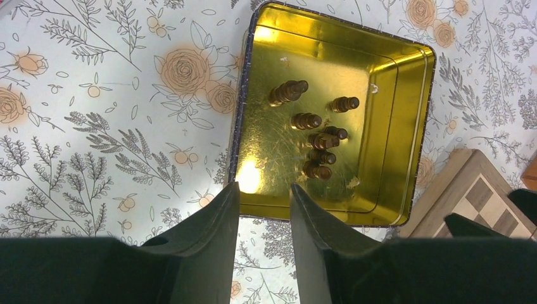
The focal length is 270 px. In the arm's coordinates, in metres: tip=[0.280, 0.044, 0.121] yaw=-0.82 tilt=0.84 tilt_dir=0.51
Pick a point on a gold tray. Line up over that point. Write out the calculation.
Gold tray: at (354, 61)
Where the gripper would land: (235, 167)
Error right in the image ≈ 0.122 m
Error up in the image ≈ 0.108 m
Image right, in the arm's axes = (cos(yaw), sin(yaw)) = (cos(-0.82), sin(-0.82)) = (0.682, -0.731)
Image up, in the arm's axes = (-sin(yaw), cos(yaw)) = (0.731, 0.682)
Move = error right · image right + error up · image up = 0.122 · (0.682, -0.731) + 0.108 · (0.731, 0.682) = (0.162, -0.016) m
Goal = tip + move = (0.280, 0.044) + (0.162, -0.016) = (0.442, 0.028) m
Distance to move = √(0.162² + (-0.016)²) = 0.163 m
Lined up to begin with (within 0.02 m)? 0.163 ≥ 0.02, so no
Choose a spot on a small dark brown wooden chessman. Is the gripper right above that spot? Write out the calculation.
Small dark brown wooden chessman: at (287, 92)
Where the gripper would land: (235, 167)
Error right in the image ≈ 0.040 m
Error up in the image ≈ 0.068 m
Image right, in the arm's axes = (cos(yaw), sin(yaw)) = (cos(-0.82), sin(-0.82)) = (0.682, -0.731)
Image up, in the arm's axes = (-sin(yaw), cos(yaw)) = (0.731, 0.682)
Move = error right · image right + error up · image up = 0.040 · (0.682, -0.731) + 0.068 · (0.731, 0.682) = (0.077, 0.017) m
Goal = tip + move = (0.280, 0.044) + (0.077, 0.017) = (0.357, 0.061) m
Distance to move = √(0.077² + 0.017²) = 0.079 m
Lined up (within 0.02 m)? 0.079 ≥ 0.02, so no
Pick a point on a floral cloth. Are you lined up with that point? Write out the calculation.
Floral cloth: at (120, 68)
Where the gripper would land: (235, 167)
Error right in the image ≈ -0.098 m
Error up in the image ≈ 0.087 m
Image right, in the arm's axes = (cos(yaw), sin(yaw)) = (cos(-0.82), sin(-0.82)) = (0.682, -0.731)
Image up, in the arm's axes = (-sin(yaw), cos(yaw)) = (0.731, 0.682)
Move = error right · image right + error up · image up = -0.098 · (0.682, -0.731) + 0.087 · (0.731, 0.682) = (-0.003, 0.131) m
Goal = tip + move = (0.280, 0.044) + (-0.003, 0.131) = (0.277, 0.175) m
Distance to move = √((-0.003)² + 0.131²) = 0.131 m
Lined up (within 0.02 m)? 0.131 ≥ 0.02, so no
